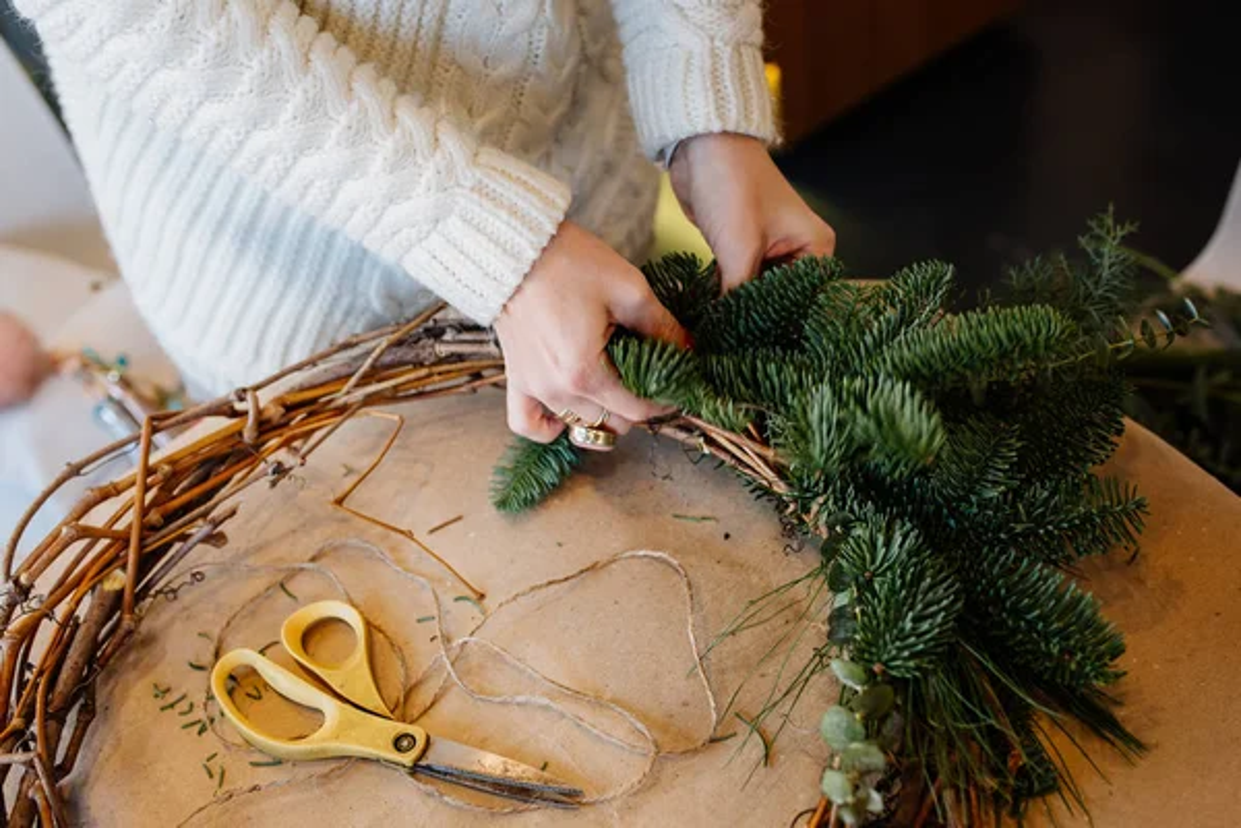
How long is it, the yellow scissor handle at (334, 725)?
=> 110 mm
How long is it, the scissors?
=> 188 mm
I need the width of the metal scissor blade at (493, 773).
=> 18 mm
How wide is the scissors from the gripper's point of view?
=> 66 mm
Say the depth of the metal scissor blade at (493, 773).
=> 714 mm
